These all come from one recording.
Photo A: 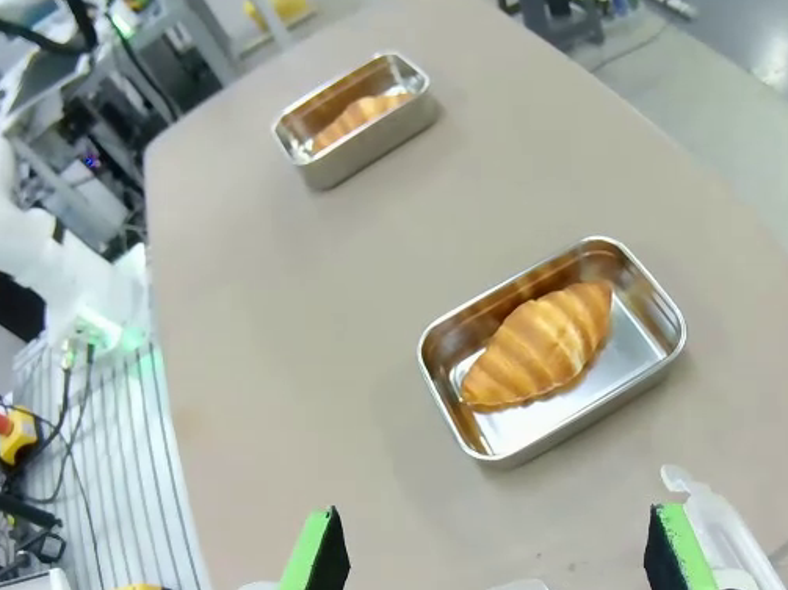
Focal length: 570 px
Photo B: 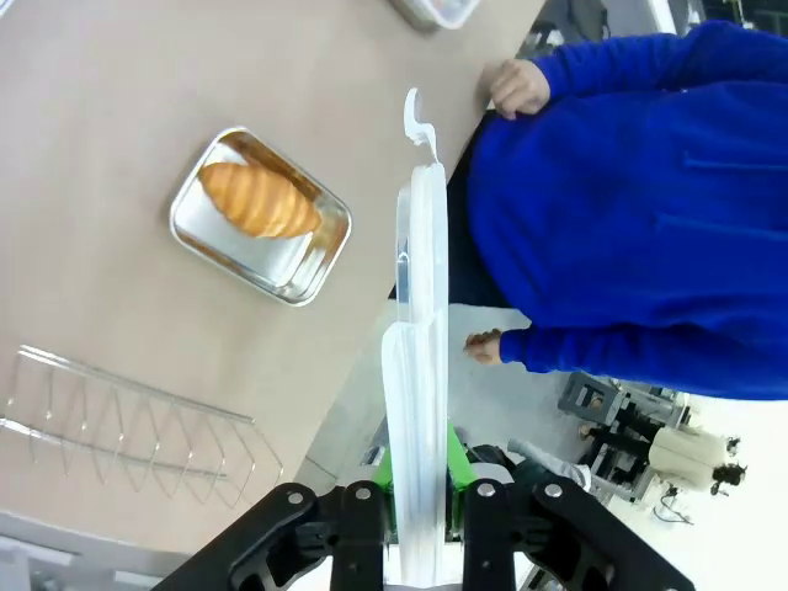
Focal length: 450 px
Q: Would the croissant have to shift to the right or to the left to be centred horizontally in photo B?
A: Right
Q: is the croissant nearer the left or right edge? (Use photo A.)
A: Right
